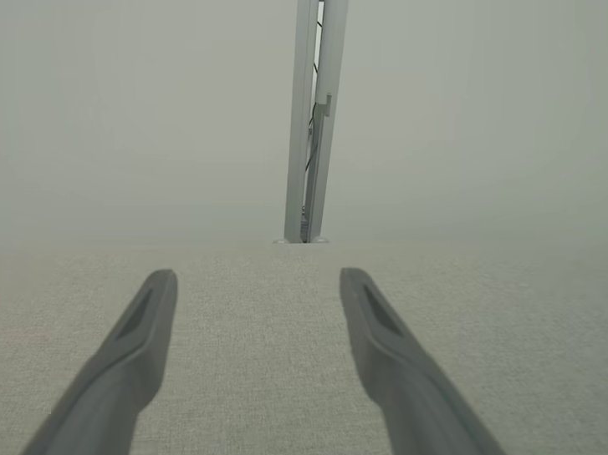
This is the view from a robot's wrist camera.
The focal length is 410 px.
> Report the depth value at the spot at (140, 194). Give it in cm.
~70.6 cm
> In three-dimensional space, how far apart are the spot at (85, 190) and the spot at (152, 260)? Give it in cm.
~36.0 cm
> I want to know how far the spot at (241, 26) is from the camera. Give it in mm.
~632 mm
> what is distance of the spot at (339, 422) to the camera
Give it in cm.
~23.8 cm
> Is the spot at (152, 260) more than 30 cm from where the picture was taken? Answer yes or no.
Yes
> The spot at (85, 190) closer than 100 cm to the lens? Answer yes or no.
Yes
